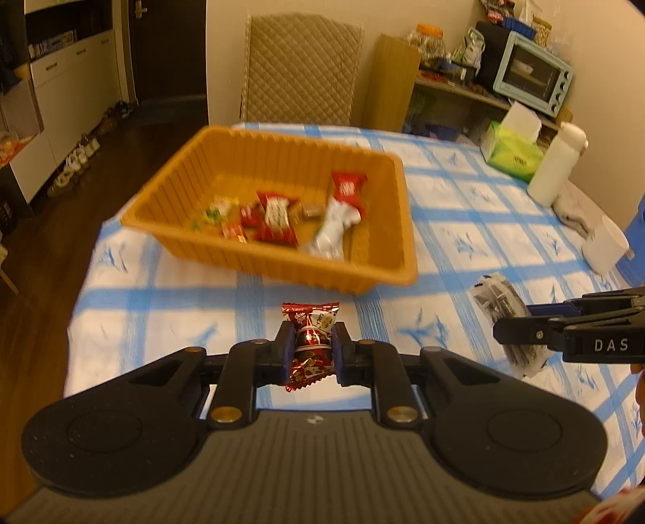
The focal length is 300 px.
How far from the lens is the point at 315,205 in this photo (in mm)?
360

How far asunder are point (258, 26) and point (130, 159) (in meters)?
1.446

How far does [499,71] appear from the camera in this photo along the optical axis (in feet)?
2.877

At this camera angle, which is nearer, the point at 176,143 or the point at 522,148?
the point at 522,148

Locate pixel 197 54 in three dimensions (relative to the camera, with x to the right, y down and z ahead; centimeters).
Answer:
(-108.4, -184.4, 215.9)

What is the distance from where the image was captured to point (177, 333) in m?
0.245

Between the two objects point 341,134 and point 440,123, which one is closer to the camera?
point 341,134

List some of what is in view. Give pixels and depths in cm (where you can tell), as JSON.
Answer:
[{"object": "small red foil-wrapped candy", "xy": [309, 343]}, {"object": "blue-checked floral tablecloth", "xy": [476, 226], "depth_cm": 40.3}]

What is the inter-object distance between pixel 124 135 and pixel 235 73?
151.6 cm

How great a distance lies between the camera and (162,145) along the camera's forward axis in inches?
73.89

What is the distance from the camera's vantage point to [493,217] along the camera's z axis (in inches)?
16.86

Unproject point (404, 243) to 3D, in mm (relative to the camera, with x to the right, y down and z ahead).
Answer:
(80, -10, 262)

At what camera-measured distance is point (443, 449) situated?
4.7 centimetres

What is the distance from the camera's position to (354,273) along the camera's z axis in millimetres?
233

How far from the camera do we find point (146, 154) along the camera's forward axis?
178.6 cm

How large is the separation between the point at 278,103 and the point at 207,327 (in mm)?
1006

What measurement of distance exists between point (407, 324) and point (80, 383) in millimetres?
319
